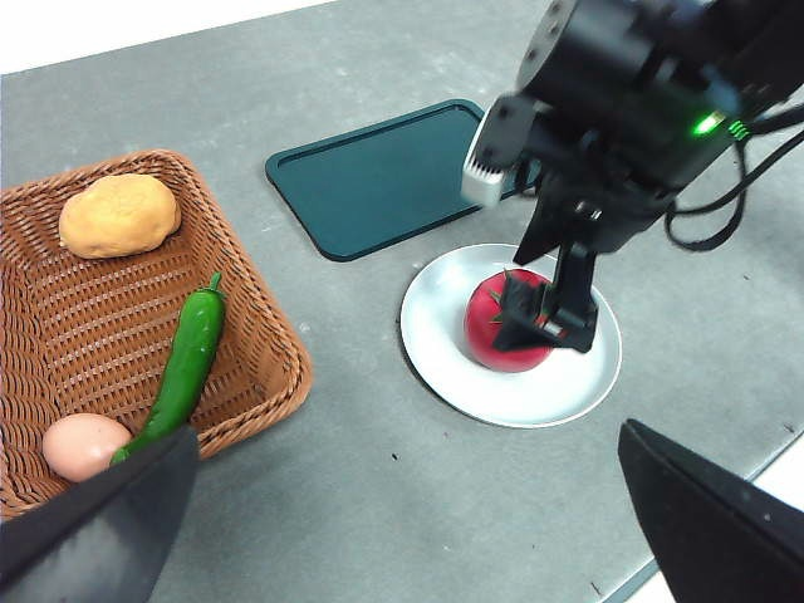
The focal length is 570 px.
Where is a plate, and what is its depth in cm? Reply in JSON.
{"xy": [572, 391], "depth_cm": 46.1}
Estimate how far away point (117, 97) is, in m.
0.650
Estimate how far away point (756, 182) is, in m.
0.652
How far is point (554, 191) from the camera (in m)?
0.342
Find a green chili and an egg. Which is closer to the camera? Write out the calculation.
Green chili: at (186, 358), depth ~ 41.3 cm
Egg: at (82, 442), depth ~ 36.1 cm
Compare the depths: 36.1 < 41.3
Closer to the camera: egg
